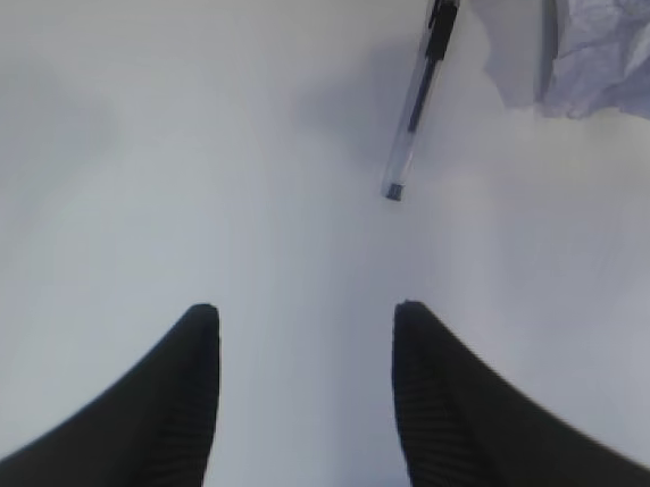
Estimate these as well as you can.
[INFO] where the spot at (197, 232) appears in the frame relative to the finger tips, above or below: above
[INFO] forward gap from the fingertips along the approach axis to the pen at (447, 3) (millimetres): 227
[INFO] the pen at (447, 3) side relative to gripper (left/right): right
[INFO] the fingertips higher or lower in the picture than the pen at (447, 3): lower
